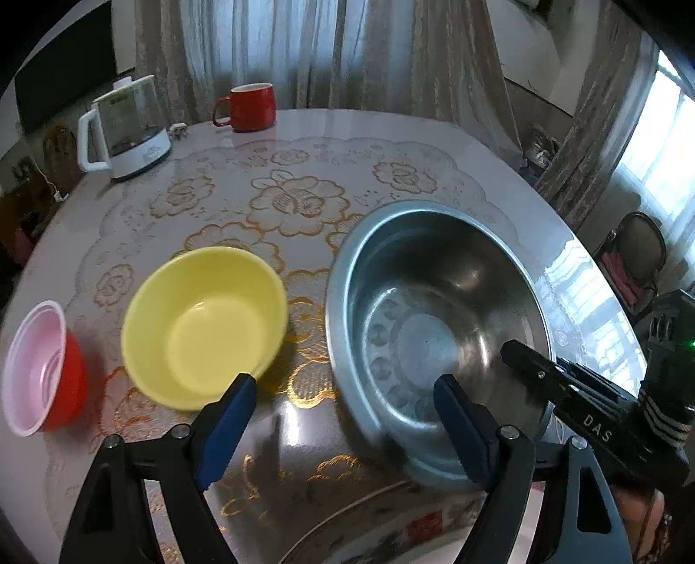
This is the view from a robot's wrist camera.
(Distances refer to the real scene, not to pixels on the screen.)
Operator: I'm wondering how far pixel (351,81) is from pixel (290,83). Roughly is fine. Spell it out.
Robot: fourteen inches
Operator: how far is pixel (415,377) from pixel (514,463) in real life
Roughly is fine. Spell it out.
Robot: four inches
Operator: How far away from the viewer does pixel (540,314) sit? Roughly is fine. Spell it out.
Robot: six inches
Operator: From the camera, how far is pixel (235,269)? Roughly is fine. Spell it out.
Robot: seven inches
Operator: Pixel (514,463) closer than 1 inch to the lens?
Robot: no
